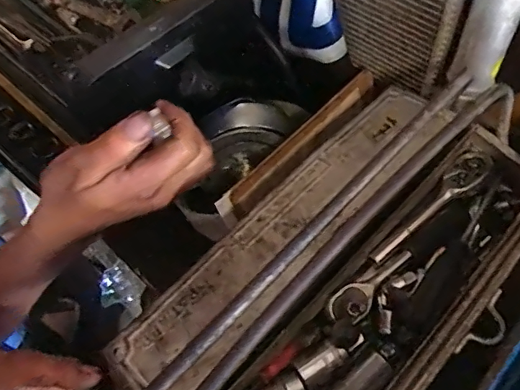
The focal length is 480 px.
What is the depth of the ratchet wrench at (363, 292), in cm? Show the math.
Opposite edges: (325, 311), (411, 254)
Actual size across the line of sight ≈ 8.2 cm
Size in pixels = sqrt((411 - 325)^2 + (311 - 254)^2) = 103 px
Distance = focal length * actual size / size in pixels = 480 * 8.2 / 103 = 38.2 cm
